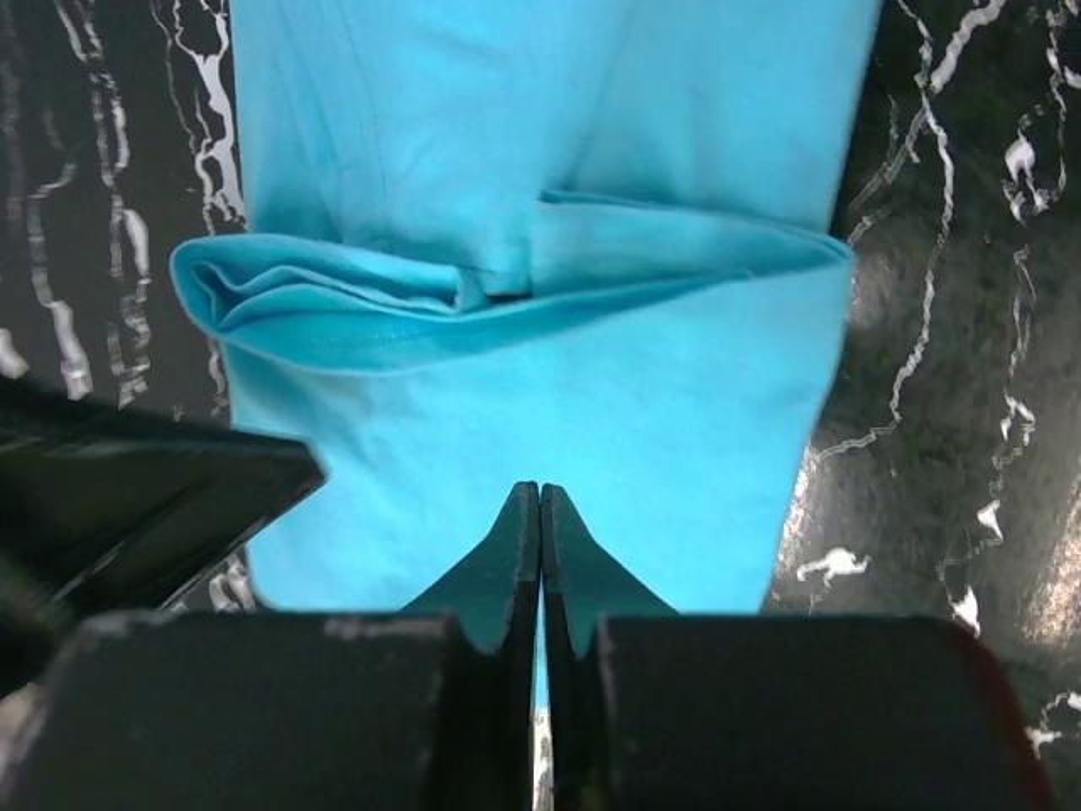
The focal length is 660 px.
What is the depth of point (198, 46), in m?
0.239
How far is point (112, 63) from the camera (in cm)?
25.4
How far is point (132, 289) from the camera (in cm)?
29.2
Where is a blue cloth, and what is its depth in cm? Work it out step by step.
Position in the image: (537, 254)
Edge pixels: (182, 301), (845, 307)
Apparent size = sqrt((845 - 182)**2 + (307 - 301)**2) = 663 px
Real size ~ 21.3 cm
Distance from the camera = focal length * real size / apparent size = 660 * 21.3 / 663 = 21.2 cm
